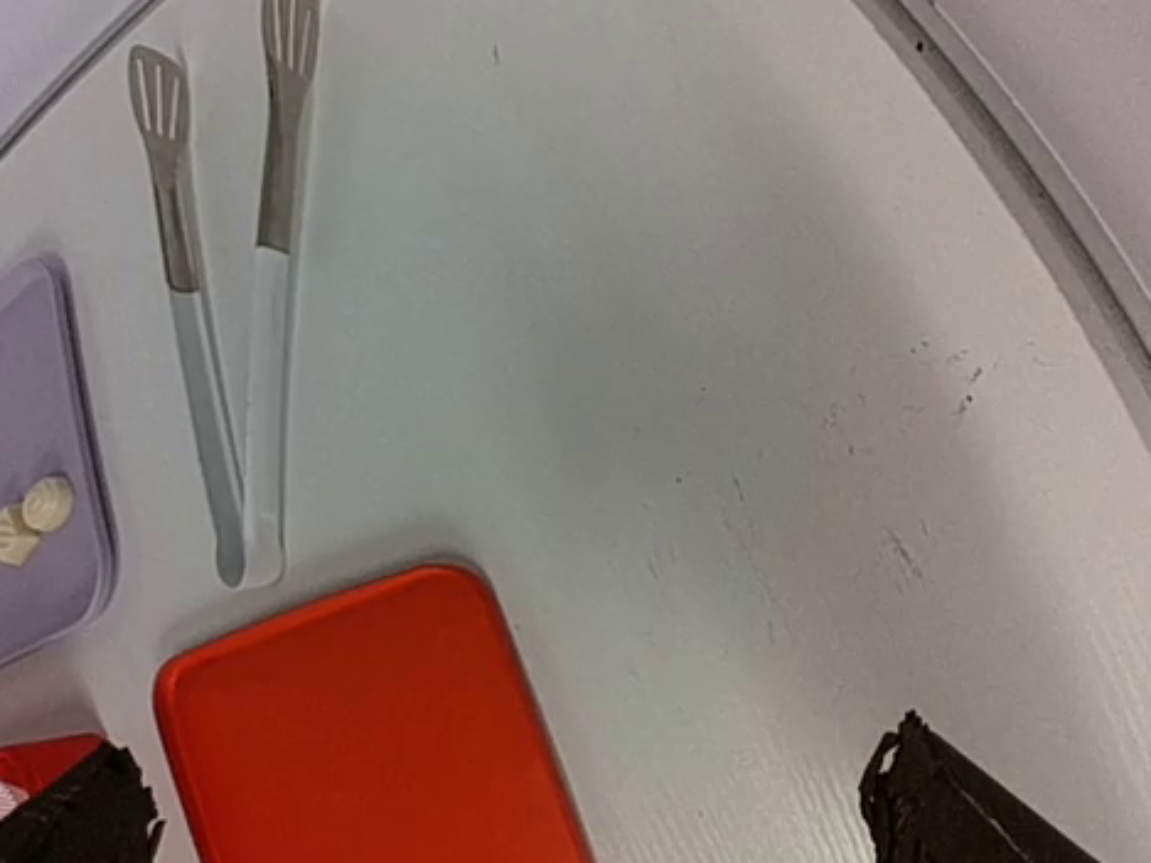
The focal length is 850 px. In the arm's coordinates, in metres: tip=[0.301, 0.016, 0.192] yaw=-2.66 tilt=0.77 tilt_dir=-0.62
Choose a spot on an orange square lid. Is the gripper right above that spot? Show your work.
Orange square lid: pixel (379, 815)
Where the gripper would land: (742, 633)
Error right in the picture: about -0.145 m
Error up in the picture: about -0.080 m
Picture right, in the arm's axes = (cos(yaw), sin(yaw)) = (cos(-2.66), sin(-2.66)) = (-0.886, -0.463)
Picture up, in the arm's axes = (-sin(yaw), cos(yaw)) = (0.463, -0.886)
Move = error right * picture right + error up * picture up = -0.145 * (-0.886, -0.463) + (-0.080) * (0.463, -0.886) = (0.091, 0.138) m
Target = tip + move = (0.301, 0.016) + (0.091, 0.138) = (0.392, 0.154) m
Distance to move = sqrt(0.091^2 + 0.138^2) = 0.165 m
Lined up (within 0.02 m)? 0.165 >= 0.02, so no
